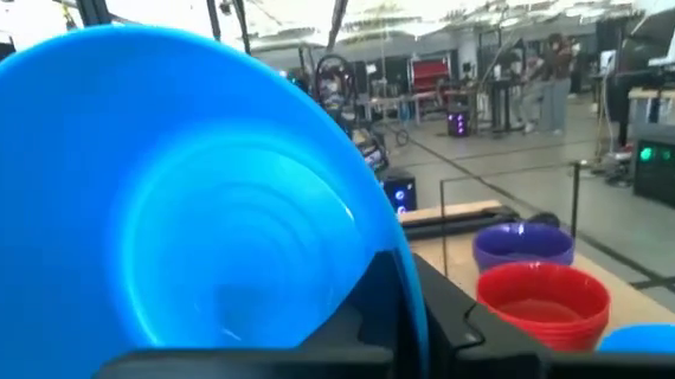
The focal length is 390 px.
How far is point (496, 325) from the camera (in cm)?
6.6
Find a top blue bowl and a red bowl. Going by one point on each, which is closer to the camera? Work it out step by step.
Top blue bowl: at (192, 223), depth: about 15.1 cm
Red bowl: at (545, 296), depth: about 44.7 cm
Comparison: 15.1 < 44.7
Closer: top blue bowl
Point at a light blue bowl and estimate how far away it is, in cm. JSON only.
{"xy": [644, 338], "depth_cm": 32.8}
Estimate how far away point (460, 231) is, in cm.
87.9
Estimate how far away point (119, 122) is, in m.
0.13
